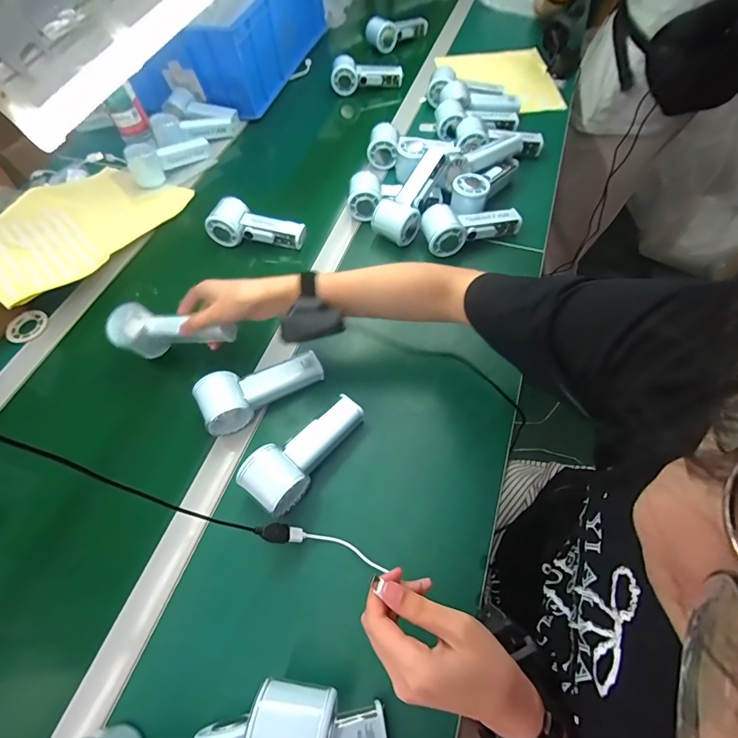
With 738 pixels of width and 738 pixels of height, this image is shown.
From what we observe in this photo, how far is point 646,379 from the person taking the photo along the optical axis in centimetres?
25.2

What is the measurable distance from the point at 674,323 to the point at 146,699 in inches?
20.97

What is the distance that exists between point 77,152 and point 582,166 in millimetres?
1108

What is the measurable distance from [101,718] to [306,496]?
0.255 m

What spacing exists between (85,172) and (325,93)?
0.641 metres

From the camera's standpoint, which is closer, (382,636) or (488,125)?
(382,636)

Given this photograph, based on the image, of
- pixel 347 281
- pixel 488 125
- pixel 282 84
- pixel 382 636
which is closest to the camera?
pixel 382 636

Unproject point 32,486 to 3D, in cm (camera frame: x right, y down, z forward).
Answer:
(-52.3, 18.3, 63.1)

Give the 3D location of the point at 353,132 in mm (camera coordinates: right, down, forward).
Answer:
(-42, -626, 1074)

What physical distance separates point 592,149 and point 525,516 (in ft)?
2.668

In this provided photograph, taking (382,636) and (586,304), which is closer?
(382,636)

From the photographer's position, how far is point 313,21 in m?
1.067

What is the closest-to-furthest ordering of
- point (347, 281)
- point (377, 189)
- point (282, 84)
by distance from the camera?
point (347, 281)
point (377, 189)
point (282, 84)

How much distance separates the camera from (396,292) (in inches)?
17.76

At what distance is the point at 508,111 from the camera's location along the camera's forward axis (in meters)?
0.794

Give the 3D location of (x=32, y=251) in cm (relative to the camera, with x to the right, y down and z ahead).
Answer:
(-50.7, -17.8, 61.2)

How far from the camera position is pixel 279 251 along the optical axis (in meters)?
0.687

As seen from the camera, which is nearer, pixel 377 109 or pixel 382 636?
pixel 382 636

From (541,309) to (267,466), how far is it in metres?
0.306

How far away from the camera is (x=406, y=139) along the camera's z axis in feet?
2.376

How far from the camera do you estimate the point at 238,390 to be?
48.9 centimetres

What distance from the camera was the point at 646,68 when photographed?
75.7 centimetres

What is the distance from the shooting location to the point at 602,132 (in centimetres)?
92.2
